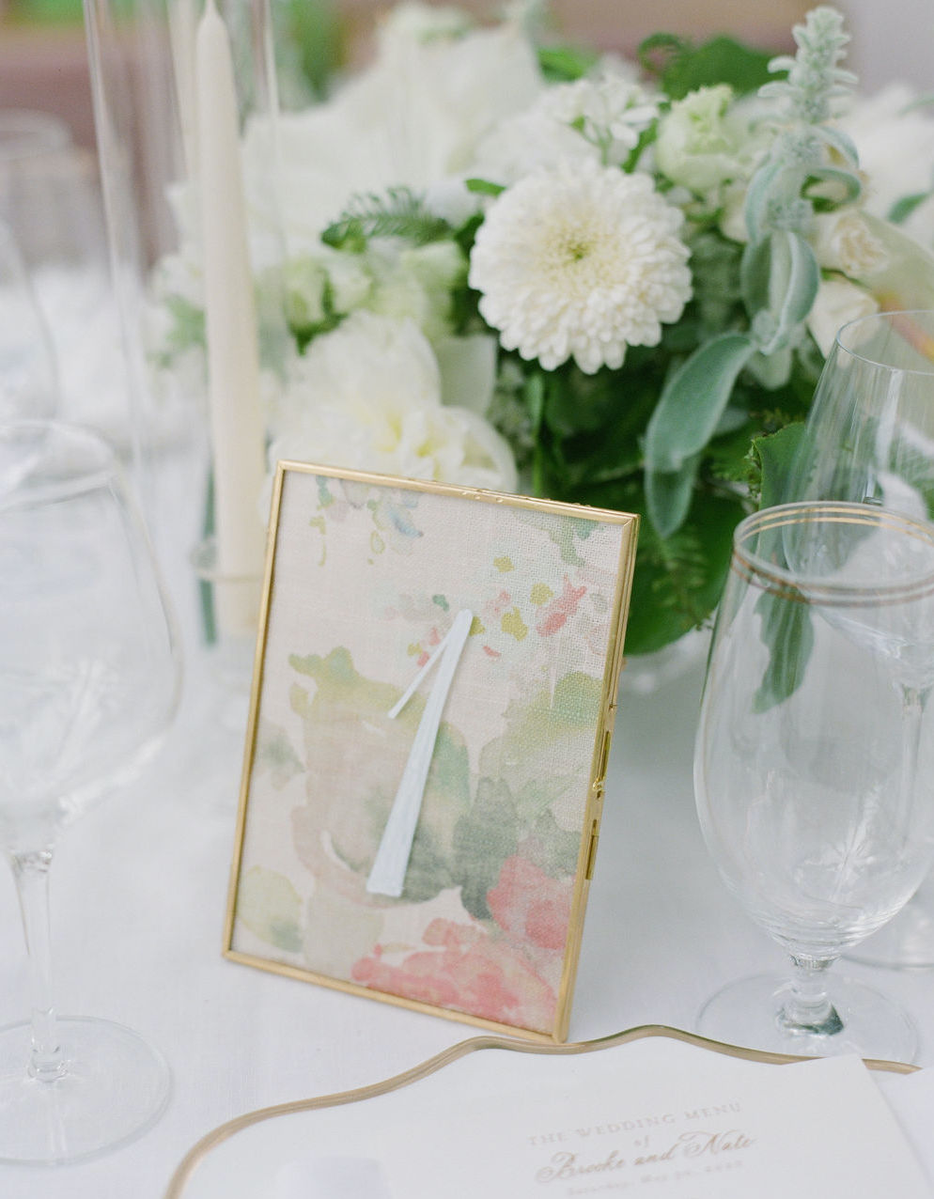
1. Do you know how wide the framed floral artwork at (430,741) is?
~0.121 meters
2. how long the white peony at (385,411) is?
~0.091 meters
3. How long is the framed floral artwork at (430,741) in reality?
~0.175 meters
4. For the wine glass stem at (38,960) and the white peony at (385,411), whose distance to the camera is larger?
The white peony
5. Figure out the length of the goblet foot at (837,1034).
~0.072 meters
